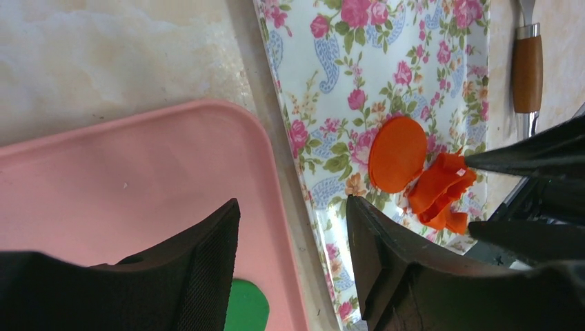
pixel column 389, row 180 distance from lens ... 24.0 centimetres
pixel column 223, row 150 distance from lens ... 16.4 centimetres
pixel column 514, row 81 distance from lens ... 31.7 centimetres
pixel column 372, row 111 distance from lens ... 21.7 centimetres
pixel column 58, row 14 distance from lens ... 11.7 centimetres
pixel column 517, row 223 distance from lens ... 21.3 centimetres
